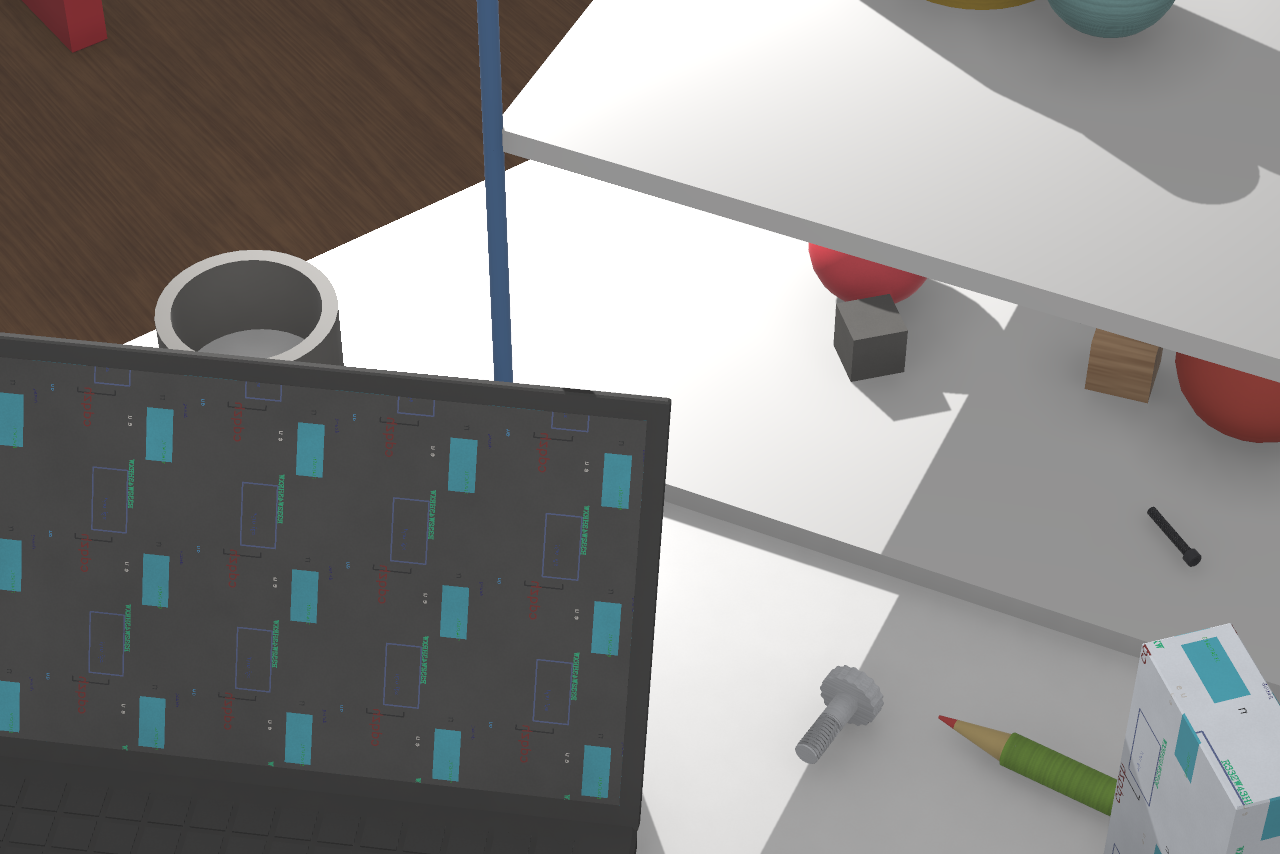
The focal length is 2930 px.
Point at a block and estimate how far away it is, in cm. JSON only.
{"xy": [870, 337], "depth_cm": 146.9}
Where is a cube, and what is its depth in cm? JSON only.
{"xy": [1122, 366], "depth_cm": 146.5}
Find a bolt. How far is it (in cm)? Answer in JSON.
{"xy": [1175, 538], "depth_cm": 140.2}
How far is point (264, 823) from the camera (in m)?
1.286
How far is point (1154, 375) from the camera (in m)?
1.477
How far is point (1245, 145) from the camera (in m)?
1.318
